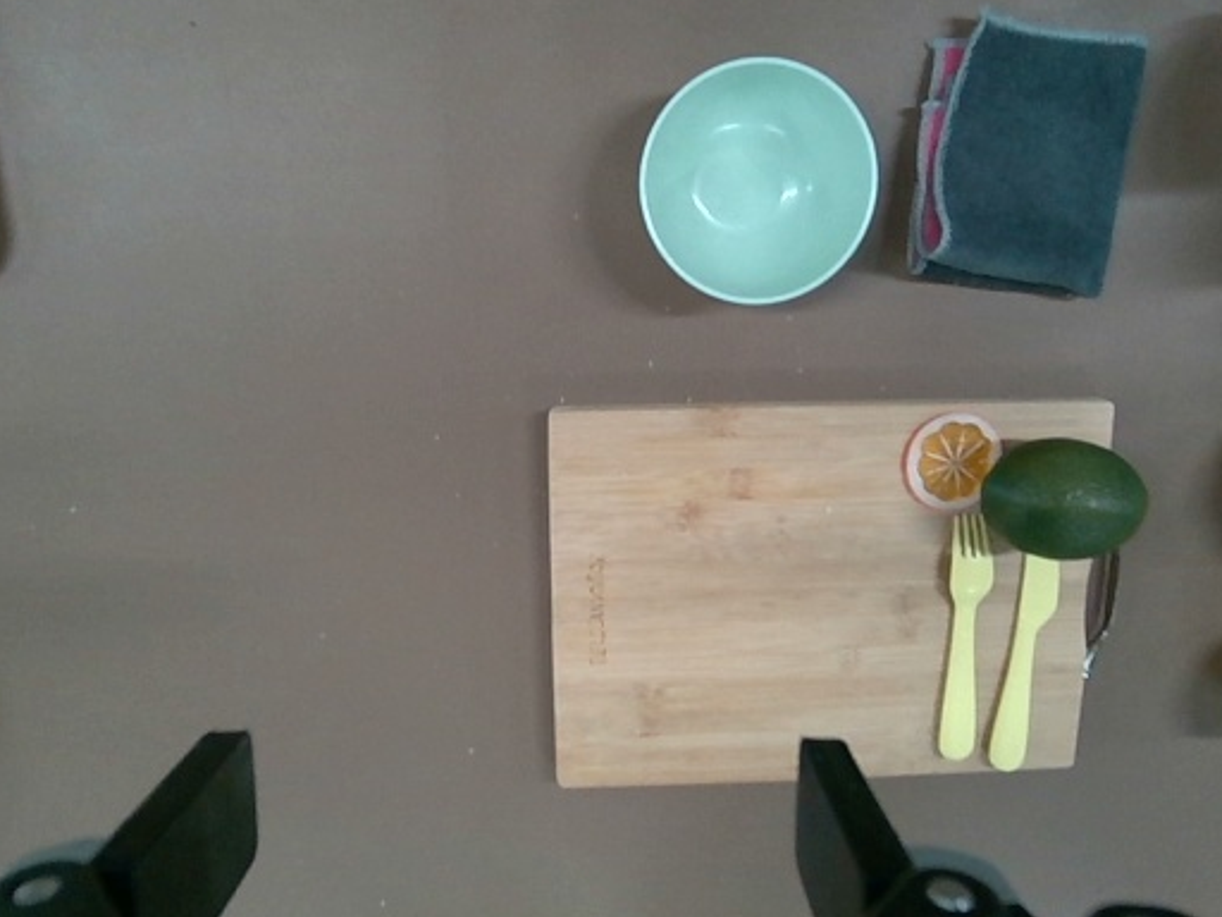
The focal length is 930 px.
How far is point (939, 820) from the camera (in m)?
0.598
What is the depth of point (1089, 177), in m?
0.500
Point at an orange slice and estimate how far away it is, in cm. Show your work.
Position in the image: (953, 454)
Endpoints: (926, 505), (969, 414)
Size in pixels = sqrt((969 - 926)**2 + (505 - 414)**2) = 101 px
Actual size ~ 5.7 cm
Depth = focal length * actual size / size in pixels = 930 * 5.7 / 101 = 52.5 cm
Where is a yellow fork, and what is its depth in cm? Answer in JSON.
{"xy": [967, 533], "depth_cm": 53.8}
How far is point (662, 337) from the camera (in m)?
0.528
